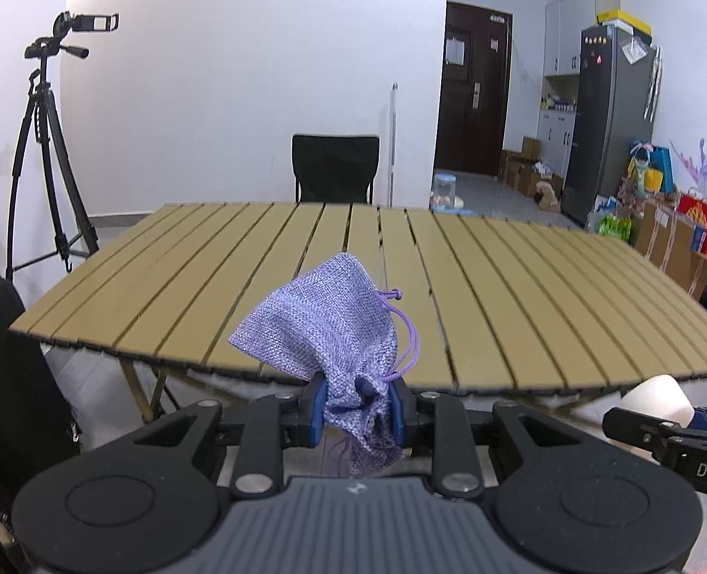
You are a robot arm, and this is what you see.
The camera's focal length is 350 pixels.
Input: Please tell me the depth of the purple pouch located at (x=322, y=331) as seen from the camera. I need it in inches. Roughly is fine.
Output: 6 inches
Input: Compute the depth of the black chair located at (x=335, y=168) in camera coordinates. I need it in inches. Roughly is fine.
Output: 55 inches
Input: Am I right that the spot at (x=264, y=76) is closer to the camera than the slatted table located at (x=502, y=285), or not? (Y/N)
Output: N
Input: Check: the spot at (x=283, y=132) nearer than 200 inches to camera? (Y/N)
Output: Y
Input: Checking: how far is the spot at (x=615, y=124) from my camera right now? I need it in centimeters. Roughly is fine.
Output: 196 centimeters
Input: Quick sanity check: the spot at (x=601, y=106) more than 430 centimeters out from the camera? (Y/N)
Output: N
